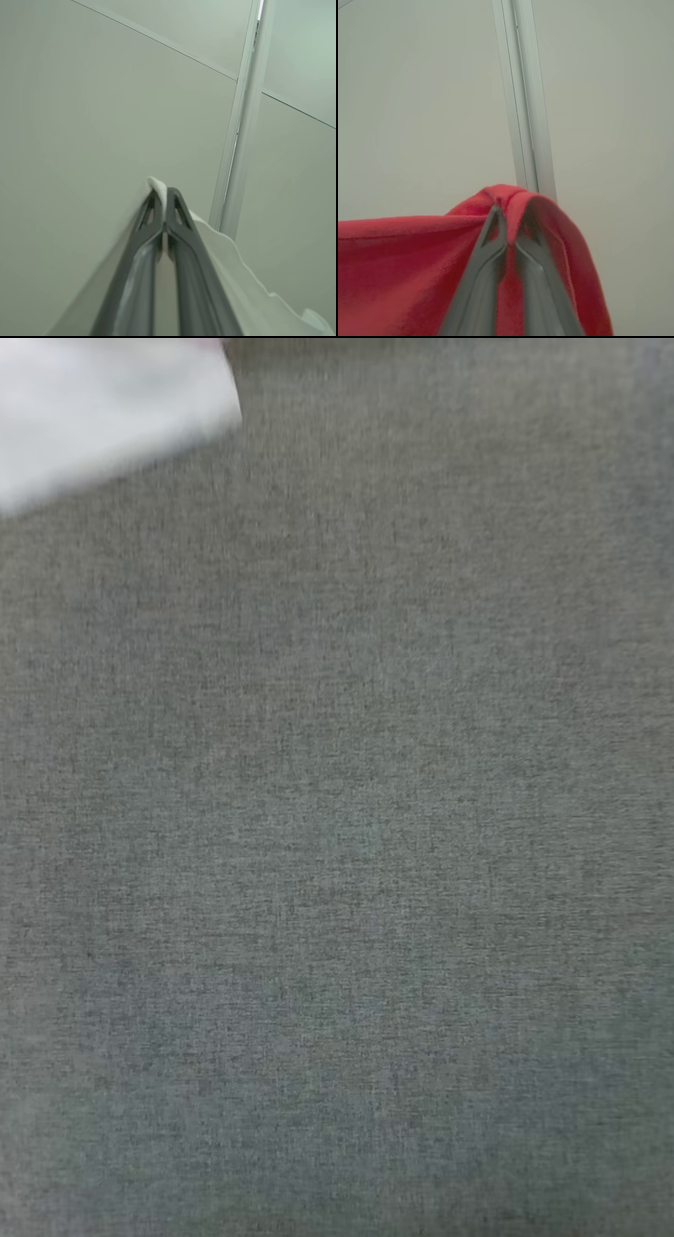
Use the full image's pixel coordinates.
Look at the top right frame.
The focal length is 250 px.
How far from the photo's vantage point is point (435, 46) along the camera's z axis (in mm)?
512

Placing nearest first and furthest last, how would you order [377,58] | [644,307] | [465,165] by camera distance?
[644,307] < [465,165] < [377,58]

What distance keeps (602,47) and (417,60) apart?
0.361 m

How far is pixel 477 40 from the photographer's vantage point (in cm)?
47.9

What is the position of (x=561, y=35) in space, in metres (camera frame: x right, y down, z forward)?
(0.092, -0.221, 0.424)

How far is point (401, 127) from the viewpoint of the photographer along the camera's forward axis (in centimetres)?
55.2

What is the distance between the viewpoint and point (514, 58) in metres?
0.451

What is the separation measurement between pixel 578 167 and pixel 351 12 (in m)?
0.633

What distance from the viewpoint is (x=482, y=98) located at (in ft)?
1.569

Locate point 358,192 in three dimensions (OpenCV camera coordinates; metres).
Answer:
(-0.369, 0.061, 0.607)

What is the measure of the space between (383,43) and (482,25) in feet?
0.803

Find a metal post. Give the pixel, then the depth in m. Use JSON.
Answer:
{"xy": [524, 88], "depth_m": 0.447}

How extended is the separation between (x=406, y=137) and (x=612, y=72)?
0.423 m

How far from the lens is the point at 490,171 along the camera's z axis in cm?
47.7

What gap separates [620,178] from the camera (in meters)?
0.391

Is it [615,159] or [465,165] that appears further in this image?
[465,165]

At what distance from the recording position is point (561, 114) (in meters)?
0.426

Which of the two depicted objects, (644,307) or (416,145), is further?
(416,145)
